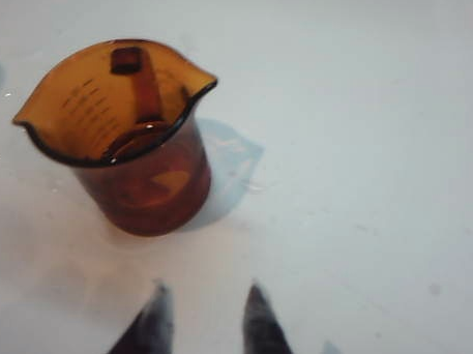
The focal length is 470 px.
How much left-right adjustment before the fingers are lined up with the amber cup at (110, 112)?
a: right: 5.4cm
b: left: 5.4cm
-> b
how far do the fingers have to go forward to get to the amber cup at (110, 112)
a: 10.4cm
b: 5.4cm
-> a
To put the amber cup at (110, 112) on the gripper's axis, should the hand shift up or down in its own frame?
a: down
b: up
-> a
